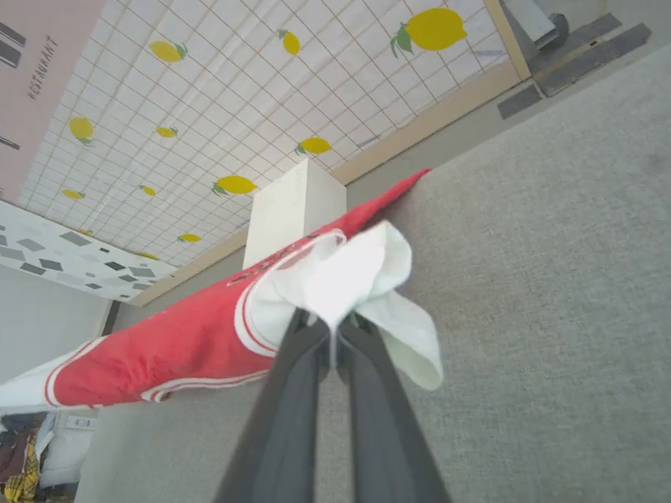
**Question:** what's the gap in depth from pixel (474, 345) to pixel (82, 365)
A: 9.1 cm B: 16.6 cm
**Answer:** A

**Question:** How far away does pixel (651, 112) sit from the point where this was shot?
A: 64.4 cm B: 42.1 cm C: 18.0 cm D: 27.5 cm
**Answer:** C

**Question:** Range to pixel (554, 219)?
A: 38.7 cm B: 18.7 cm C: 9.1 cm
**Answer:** B

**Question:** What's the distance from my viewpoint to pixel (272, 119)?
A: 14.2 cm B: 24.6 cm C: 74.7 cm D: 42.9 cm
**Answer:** C

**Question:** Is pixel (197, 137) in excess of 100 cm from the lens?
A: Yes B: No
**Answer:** B

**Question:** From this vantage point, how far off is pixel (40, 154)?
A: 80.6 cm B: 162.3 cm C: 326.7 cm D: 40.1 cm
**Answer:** A

